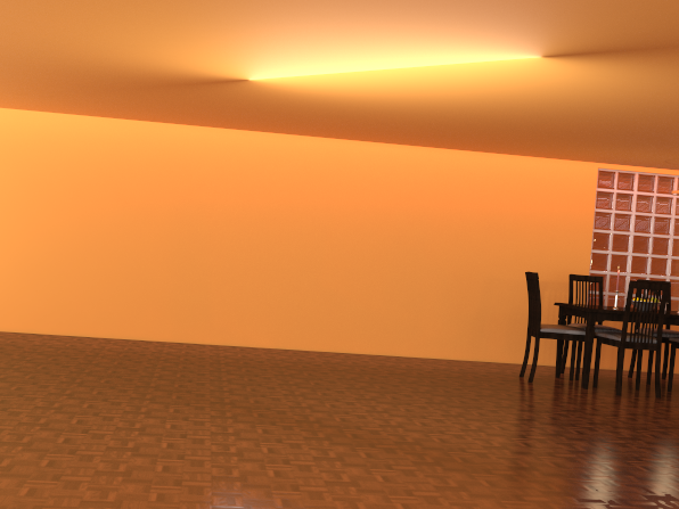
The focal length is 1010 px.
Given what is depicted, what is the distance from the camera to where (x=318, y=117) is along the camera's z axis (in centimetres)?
667

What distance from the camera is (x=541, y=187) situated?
8554 mm

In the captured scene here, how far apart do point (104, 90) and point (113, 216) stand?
6.89 ft

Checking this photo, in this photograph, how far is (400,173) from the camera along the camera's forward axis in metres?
8.40

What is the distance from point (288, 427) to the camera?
15.8 ft

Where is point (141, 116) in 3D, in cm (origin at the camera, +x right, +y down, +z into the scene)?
(-145, -101, 741)

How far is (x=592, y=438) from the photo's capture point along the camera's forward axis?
5.15 metres

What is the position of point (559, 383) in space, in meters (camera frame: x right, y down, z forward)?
(1.62, 0.95, 7.42)

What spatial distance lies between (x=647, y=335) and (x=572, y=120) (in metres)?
2.10

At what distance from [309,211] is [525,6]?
5.08 m

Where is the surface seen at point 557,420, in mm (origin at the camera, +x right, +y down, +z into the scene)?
(1225, 934, 5649)

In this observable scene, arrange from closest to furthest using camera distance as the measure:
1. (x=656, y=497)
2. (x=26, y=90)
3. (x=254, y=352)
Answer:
(x=656, y=497), (x=26, y=90), (x=254, y=352)

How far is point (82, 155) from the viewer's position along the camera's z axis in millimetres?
8060

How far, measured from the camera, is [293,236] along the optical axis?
8.29m

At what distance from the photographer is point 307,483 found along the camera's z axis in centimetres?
373

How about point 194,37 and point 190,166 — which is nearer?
point 194,37

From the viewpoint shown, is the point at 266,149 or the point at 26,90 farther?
the point at 266,149

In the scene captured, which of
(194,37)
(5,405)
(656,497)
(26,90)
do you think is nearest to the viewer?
(656,497)

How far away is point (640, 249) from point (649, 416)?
2.88 meters

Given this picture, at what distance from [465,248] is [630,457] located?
12.8 ft

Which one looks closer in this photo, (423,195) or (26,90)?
(26,90)

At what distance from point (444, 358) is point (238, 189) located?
7.28 feet

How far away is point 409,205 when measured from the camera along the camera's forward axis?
27.6 feet
